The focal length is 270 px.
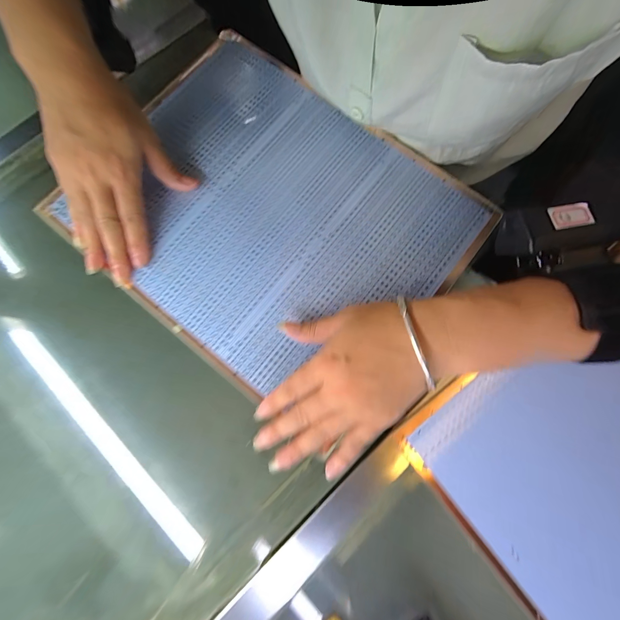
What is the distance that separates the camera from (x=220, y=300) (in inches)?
10.17

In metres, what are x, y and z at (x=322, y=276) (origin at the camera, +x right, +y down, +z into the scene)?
(0.013, -0.033, 0.263)

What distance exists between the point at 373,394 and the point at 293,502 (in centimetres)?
13.0

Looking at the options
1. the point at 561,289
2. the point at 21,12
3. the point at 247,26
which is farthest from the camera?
the point at 247,26

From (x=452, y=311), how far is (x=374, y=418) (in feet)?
0.301

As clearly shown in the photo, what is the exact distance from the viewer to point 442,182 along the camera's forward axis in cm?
27.8

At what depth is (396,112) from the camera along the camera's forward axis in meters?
0.222

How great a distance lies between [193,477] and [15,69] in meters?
2.421

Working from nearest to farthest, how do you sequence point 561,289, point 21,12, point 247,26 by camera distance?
1. point 561,289
2. point 21,12
3. point 247,26

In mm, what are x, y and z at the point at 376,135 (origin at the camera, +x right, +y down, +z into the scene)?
(73, -191, 293)

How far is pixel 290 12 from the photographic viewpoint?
0.696ft

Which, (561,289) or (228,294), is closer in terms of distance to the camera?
(561,289)

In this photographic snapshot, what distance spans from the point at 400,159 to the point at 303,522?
0.358 metres

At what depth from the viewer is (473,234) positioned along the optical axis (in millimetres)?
267

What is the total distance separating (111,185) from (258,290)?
158 mm

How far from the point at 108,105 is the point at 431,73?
9.87 inches

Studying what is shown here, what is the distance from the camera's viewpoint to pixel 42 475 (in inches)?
16.98

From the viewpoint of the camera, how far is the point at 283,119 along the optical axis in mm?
295

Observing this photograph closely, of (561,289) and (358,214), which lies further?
(358,214)

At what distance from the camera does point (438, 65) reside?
0.581 ft

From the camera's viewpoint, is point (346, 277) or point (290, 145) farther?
point (290, 145)

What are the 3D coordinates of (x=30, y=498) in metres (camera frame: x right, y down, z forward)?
(-0.421, 0.284, 0.404)

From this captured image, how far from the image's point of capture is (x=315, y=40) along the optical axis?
8.46 inches
